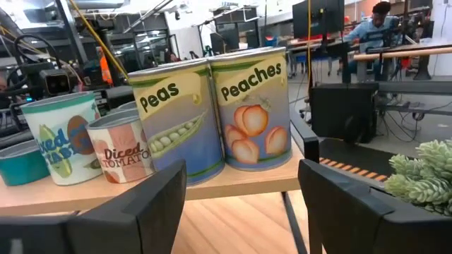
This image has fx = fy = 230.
- Distance from the end of the fingers to the teal can seen at (24, 169), please.
1. 56 cm
2. 27 cm
3. 39 cm
4. 19 cm
- 2. 27 cm
- Distance from the end of the fingers to the taller printed can seen at (250, 77), please.
1. 9 cm
2. 4 cm
- 1. 9 cm
